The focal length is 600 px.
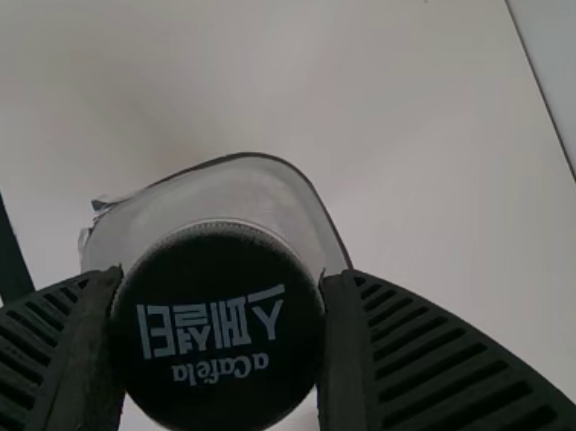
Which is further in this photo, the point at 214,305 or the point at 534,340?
the point at 534,340

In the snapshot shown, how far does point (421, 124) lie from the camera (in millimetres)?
337

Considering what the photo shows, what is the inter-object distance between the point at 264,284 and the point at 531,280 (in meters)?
0.271

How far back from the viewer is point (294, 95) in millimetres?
333

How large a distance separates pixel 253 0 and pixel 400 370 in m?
0.288

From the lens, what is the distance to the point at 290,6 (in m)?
0.337

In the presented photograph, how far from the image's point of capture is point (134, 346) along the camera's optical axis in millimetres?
102

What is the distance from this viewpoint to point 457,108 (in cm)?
33.9

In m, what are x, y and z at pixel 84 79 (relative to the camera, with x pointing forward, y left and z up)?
(0.326, 0.111, 0.074)

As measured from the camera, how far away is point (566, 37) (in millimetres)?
315

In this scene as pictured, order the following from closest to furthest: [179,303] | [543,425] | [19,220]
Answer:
[543,425]
[179,303]
[19,220]

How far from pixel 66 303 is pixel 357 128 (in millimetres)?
250

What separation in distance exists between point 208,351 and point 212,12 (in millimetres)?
269

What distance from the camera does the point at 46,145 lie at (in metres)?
0.322

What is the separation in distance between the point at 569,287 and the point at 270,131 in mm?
187

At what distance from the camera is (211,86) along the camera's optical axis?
331 mm

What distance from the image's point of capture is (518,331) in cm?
33.1

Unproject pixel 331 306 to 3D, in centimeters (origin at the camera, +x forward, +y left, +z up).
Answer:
(10.6, -0.8, -1.6)

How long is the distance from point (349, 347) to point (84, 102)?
10.78 inches

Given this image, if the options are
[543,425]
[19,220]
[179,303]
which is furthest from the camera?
[19,220]

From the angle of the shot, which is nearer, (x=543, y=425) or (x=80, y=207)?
(x=543, y=425)

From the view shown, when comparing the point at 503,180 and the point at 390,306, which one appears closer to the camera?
the point at 390,306

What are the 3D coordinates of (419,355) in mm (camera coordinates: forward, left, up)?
(92, -20, -22)
